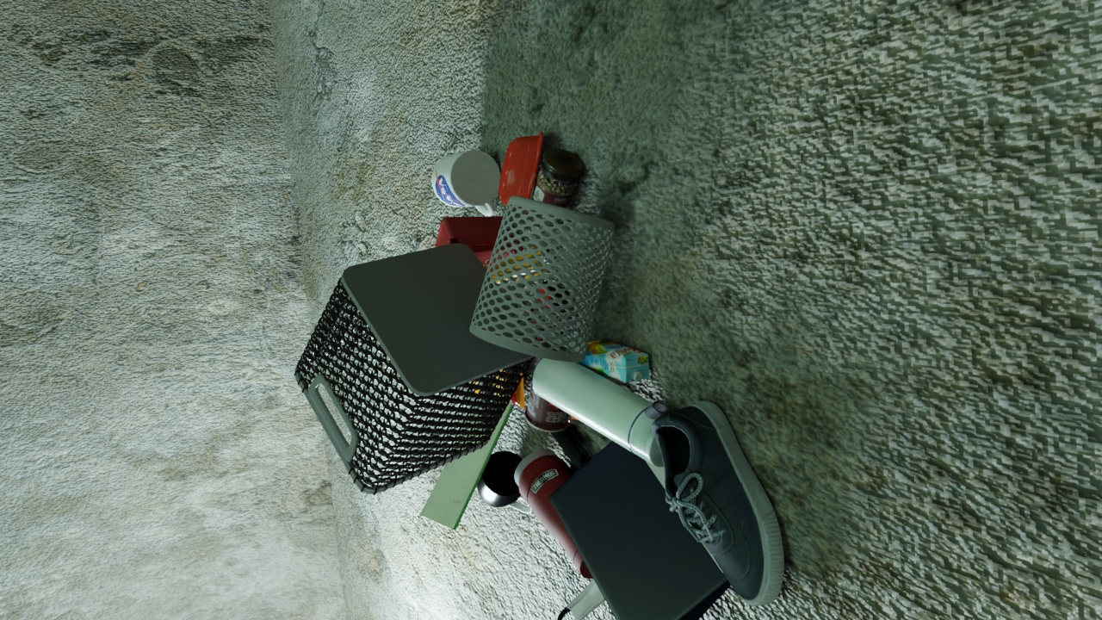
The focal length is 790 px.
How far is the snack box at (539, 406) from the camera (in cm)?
117.1
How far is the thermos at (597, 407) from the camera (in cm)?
101.2
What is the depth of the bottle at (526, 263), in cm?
121.5
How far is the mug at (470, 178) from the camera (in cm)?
134.5
